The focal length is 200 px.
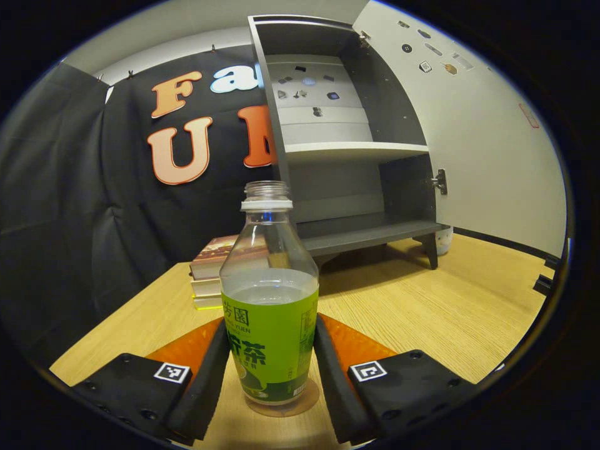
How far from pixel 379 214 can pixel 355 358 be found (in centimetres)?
54.4

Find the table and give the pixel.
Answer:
[434,312]

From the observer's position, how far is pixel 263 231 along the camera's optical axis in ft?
0.350

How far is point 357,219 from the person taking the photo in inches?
21.33

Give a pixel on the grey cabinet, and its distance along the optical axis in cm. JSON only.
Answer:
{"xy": [346, 180], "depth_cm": 58.3}

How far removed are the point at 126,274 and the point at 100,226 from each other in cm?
26.6

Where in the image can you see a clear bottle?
[269, 312]

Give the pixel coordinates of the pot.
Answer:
(443, 240)

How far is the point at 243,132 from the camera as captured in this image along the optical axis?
0.668 metres

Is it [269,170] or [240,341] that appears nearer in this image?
[240,341]

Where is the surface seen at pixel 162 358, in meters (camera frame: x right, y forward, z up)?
(-0.068, 0.062, -0.081)

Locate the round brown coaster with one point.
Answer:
(310, 402)

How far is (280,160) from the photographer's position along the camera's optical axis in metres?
0.311

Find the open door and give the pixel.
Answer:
(484, 137)

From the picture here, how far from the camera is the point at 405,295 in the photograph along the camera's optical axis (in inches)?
13.82

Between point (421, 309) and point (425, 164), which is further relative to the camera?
point (425, 164)

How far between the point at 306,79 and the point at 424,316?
86.8cm

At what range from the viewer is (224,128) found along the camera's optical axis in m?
0.652

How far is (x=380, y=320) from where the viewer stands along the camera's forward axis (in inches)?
11.43

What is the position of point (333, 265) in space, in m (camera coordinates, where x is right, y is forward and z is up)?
(0.099, 0.563, -0.131)

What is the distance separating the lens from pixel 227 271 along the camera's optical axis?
102 millimetres

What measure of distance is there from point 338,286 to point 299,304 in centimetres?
36.9

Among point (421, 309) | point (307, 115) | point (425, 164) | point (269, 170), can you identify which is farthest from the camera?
point (269, 170)
